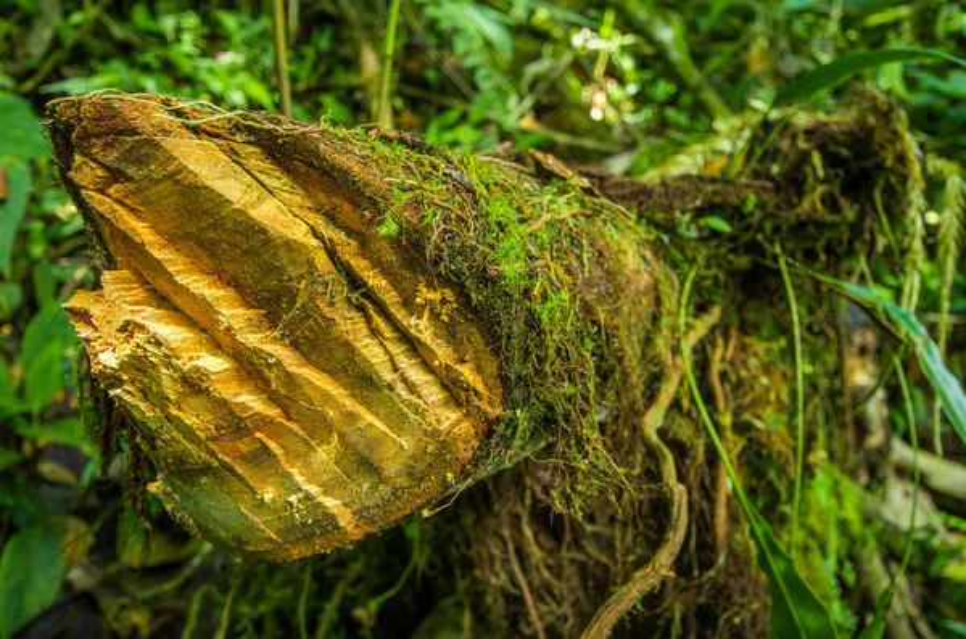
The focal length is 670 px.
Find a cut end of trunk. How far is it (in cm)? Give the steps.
Location: (268, 325)
Opposite edges: (97, 97), (409, 512)
Apparent span = √((409 - 97)² + (512 - 97)²) = 519 px
Physical span ≈ 25.6 cm
Depth = focal length · physical span / apparent span = 670 · 25.6 / 519 = 33.0 cm
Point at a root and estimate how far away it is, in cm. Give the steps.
Location: (675, 490)
Opposite edges: (607, 634), (710, 309)
Apparent span = √((710 - 607)² + (634 - 309)²) = 341 px
Physical span ≈ 20.3 cm
Depth = focal length · physical span / apparent span = 670 · 20.3 / 341 = 39.9 cm
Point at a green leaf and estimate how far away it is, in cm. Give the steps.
Location: (44, 377)
Opposite edges: (31, 412), (57, 342)
Apparent span = √((57 - 31)² + (412 - 342)²) = 75 px
Physical span ≈ 7.3 cm
Depth = focal length · physical span / apparent span = 670 · 7.3 / 75 = 65.2 cm
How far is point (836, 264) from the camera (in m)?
0.567
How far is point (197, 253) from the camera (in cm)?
32.7
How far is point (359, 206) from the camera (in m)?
0.325
